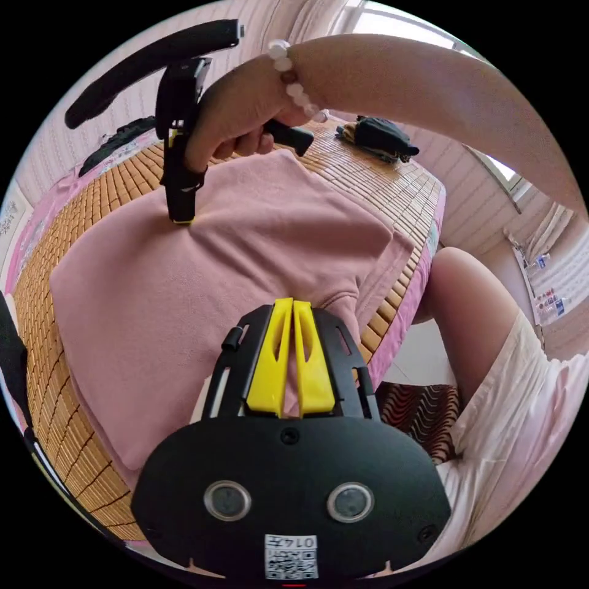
Which is closer: the spot at pixel (447, 270), the spot at pixel (394, 170)?
Answer: spot at pixel (447, 270)
closest to cam between the spot at pixel (419, 213) and the spot at pixel (316, 390)?
Answer: spot at pixel (316, 390)
Which one is closer up, the spot at pixel (434, 286) or the spot at pixel (363, 333)?
Answer: spot at pixel (363, 333)
